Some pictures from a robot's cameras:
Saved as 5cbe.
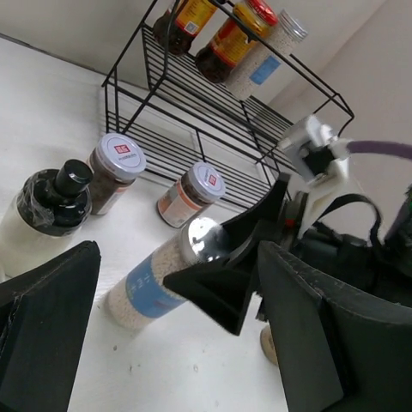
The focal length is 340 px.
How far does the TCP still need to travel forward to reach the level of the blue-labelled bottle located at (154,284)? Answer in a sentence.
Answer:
The remaining forward travel before the fingers are even with the blue-labelled bottle located at (154,284) is 2.3 inches.
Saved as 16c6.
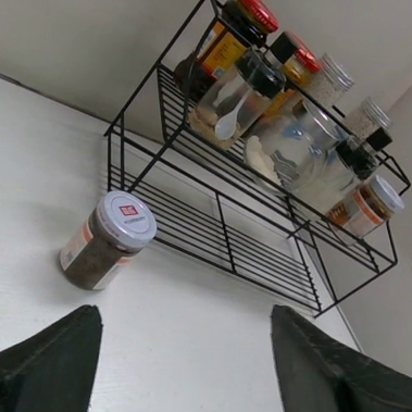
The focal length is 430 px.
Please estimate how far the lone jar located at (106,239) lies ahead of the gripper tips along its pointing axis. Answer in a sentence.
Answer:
The forward distance from the fingertips along the tool axis to the lone jar located at (106,239) is 7.3 inches.
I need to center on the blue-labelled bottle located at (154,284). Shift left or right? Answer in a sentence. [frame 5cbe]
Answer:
Relative to my fingers, the blue-labelled bottle located at (154,284) is on my left.
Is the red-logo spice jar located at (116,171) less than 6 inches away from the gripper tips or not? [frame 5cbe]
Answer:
No.
